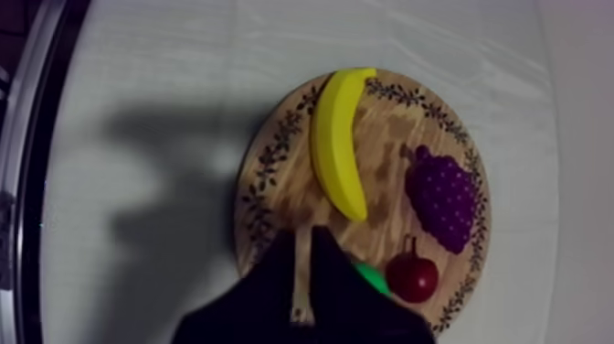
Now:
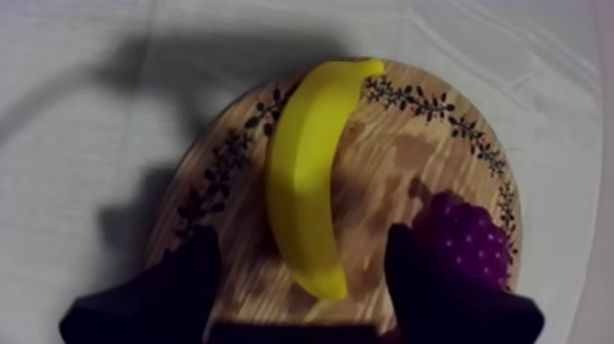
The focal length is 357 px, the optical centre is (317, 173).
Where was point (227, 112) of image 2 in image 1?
[286, 100]
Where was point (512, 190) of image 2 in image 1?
[475, 154]
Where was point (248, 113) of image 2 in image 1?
[297, 101]
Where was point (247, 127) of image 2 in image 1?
[297, 109]
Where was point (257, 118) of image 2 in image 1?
[303, 104]
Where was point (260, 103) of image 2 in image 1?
[304, 95]
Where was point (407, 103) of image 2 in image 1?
[393, 95]
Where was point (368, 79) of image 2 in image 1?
[367, 80]
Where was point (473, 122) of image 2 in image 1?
[439, 106]
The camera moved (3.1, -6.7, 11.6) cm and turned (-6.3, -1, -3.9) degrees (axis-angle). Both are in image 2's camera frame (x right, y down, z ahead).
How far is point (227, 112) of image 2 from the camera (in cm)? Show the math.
Match in image 1: (286, 100)
Lens distortion: small
Corrected for the turn = (286, 100) rotated by (6.3, 1, 3.9) degrees = (298, 56)
Parallax in x = 298 − 227 = 71 px
Pixels from centre = 298 − 317 = -19 px
Depth = (focal length × move right − pixels from centre × move ahead) / parallax = (357 × 3.1 − (-19) × 11.6) / 71 = (1106.7 − (-220.4)) / 71 = 1327.1 / 71 = 18.7 cm
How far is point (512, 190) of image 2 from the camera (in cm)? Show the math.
Match in image 1: (475, 154)
Lens distortion: too large to triangulate
Depth by eye ≈ 27.1 cm
